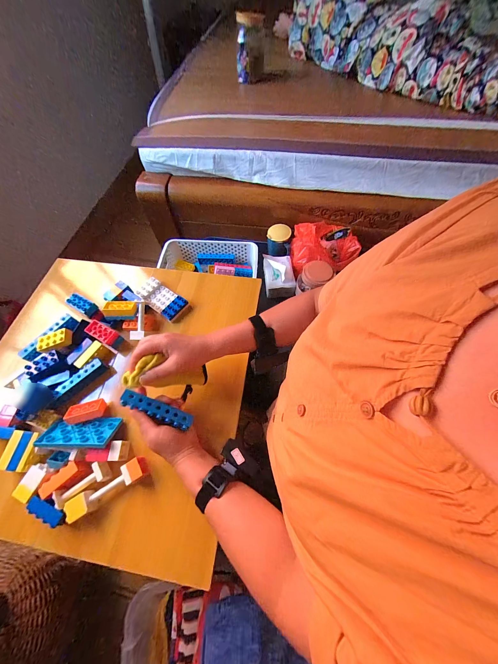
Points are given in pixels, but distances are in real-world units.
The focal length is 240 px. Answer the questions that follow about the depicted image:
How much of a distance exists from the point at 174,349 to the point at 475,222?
380 mm

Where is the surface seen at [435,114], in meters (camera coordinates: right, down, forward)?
(0.632, -0.737, 0.798)

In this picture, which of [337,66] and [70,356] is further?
[337,66]

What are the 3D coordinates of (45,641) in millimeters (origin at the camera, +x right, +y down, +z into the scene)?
(-422, 640, 488)

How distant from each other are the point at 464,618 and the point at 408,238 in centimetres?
26.8

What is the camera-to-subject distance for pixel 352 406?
0.208 m

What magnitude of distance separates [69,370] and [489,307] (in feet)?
2.086

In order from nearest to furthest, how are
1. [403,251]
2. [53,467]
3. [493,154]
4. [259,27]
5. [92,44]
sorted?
[403,251], [53,467], [493,154], [92,44], [259,27]

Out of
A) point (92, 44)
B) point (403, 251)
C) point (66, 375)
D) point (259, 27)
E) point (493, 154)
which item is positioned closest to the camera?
point (403, 251)

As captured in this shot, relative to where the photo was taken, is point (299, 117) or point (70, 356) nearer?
point (70, 356)

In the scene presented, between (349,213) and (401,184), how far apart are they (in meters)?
0.174

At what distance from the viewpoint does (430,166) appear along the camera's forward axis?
0.718 m

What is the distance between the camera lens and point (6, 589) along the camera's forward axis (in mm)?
496

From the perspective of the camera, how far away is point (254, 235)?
0.936 metres

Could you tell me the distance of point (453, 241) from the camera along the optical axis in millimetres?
190

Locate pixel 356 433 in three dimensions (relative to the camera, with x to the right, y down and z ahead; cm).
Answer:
(9.1, 8.5, 19.8)

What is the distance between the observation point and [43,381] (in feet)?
1.565

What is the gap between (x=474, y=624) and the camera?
11.5 centimetres

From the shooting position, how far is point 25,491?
0.394 meters

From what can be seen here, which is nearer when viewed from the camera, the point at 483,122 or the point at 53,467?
the point at 53,467

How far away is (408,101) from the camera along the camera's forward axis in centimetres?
87.6

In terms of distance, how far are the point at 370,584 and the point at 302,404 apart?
135 mm

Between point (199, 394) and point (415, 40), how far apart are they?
4.471 ft
